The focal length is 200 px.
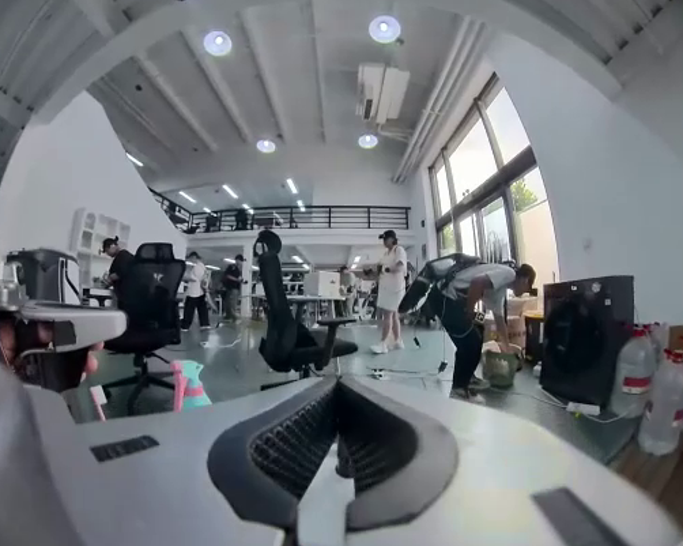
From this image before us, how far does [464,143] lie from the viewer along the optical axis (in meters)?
4.499

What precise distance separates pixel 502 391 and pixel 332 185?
25.380ft

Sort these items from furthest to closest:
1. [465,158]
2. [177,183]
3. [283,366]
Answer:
1. [177,183]
2. [465,158]
3. [283,366]

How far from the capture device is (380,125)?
5593 millimetres

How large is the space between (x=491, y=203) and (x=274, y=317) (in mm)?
4837

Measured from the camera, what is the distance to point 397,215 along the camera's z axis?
7.686 metres

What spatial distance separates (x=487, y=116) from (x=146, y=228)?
801.2 centimetres

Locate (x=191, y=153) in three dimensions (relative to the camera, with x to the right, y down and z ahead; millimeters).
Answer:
(-6312, -5094, 6834)

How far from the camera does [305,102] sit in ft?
18.240

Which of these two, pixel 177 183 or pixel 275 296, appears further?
pixel 177 183

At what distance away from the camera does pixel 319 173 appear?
293.66 inches

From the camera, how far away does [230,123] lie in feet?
19.199

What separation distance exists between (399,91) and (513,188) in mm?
3753

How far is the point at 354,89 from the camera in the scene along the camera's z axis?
16.098ft

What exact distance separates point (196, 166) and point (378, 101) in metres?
7.363

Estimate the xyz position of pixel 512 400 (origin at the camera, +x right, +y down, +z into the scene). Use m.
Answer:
(1.481, 1.097, 1.317)

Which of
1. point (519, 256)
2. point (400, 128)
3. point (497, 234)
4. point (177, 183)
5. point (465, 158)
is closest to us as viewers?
point (519, 256)

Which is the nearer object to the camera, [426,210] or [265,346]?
[265,346]

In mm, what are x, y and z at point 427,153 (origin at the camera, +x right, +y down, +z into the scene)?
(2741, -3782, 5760)

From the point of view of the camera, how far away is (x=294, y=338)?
122.1 centimetres

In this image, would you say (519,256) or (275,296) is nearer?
(275,296)

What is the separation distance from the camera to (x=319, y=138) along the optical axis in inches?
284.28

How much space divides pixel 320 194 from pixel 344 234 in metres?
1.872
